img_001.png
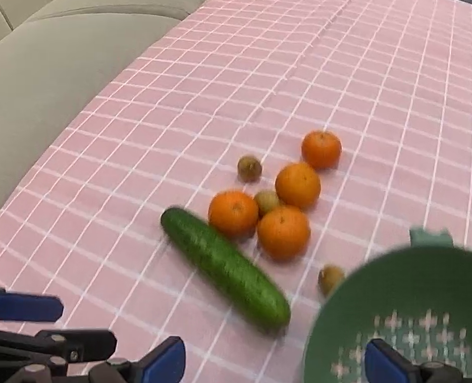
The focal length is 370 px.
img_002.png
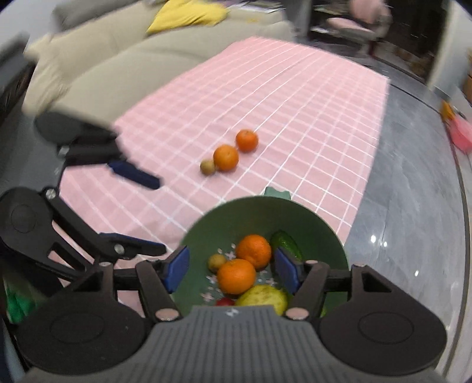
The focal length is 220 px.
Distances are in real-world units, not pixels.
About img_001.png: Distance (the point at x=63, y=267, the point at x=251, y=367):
8.7 inches
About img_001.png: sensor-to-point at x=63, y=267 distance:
14.2 inches
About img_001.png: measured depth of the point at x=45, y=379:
2.9 inches
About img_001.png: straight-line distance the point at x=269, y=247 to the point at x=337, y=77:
12.5 inches
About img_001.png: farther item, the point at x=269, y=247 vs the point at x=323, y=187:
the point at x=323, y=187
